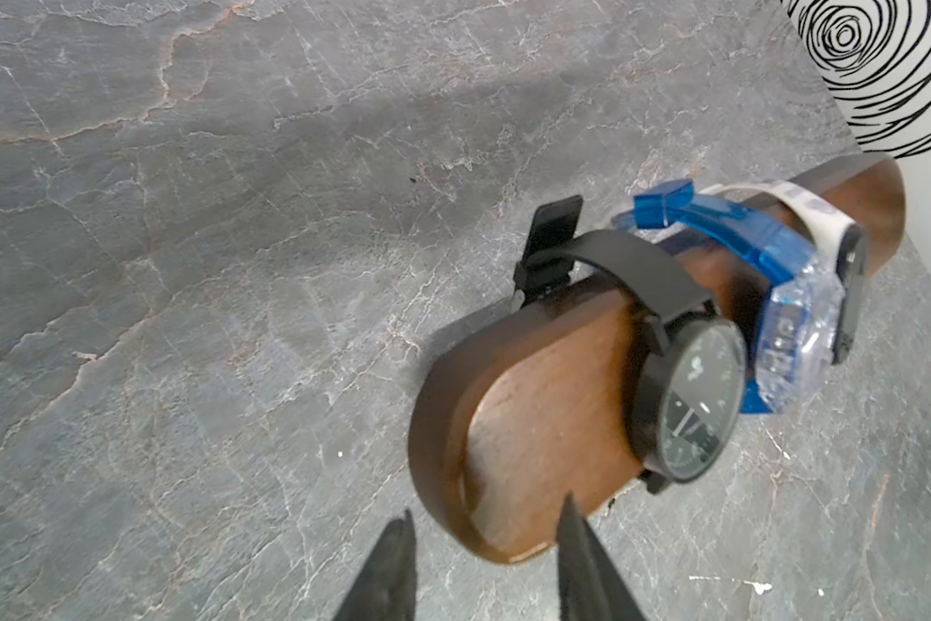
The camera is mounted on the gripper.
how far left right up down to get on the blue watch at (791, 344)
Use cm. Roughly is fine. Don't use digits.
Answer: eight centimetres to the right; zero centimetres up
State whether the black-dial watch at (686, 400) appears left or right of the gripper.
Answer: right
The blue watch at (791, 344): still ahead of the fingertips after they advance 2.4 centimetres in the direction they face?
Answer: yes
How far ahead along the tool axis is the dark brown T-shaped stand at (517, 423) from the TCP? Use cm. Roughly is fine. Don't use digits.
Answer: two centimetres
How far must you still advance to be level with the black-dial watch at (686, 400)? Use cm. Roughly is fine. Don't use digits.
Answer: four centimetres
